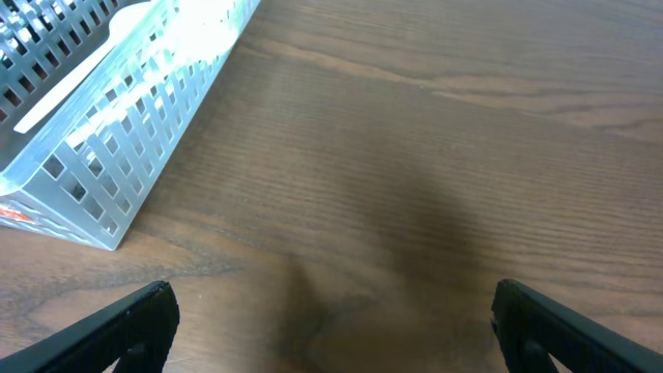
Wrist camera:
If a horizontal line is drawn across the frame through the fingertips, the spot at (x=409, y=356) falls below it.
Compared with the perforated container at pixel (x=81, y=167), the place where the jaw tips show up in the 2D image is lower.
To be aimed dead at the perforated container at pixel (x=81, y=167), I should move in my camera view up.
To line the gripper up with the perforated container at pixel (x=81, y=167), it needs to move 10.9 cm left.
